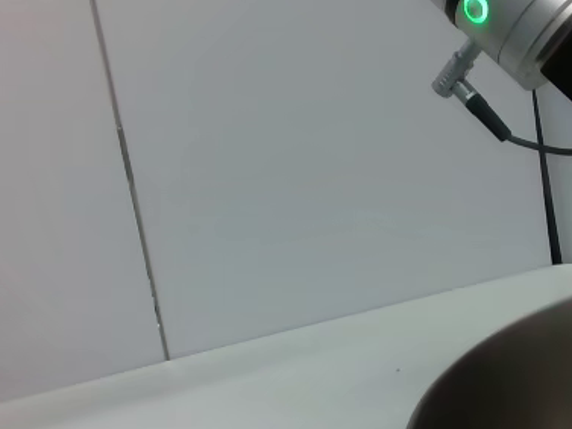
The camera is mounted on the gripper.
Does pixel (x=286, y=167) fall at a range of less than 10 inches from the camera?
no
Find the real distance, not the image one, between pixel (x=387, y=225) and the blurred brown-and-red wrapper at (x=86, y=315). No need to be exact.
I can't tell, because I don't see any blurred brown-and-red wrapper.
Check whether the camera can see a grey wall.
yes
